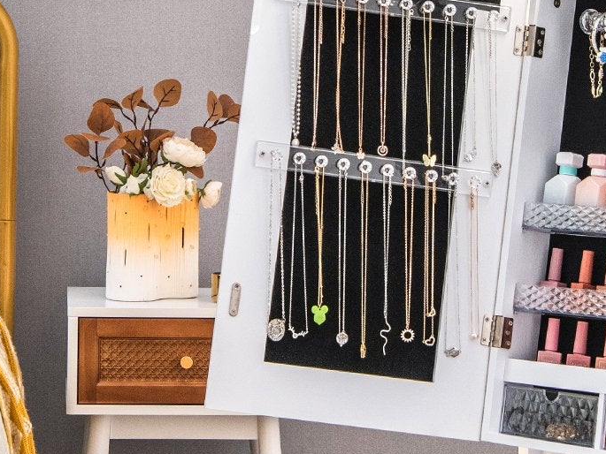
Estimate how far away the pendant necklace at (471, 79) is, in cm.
254.7
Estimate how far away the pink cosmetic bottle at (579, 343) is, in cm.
253.7
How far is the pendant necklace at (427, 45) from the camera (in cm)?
256.2
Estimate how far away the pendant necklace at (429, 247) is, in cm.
254.5
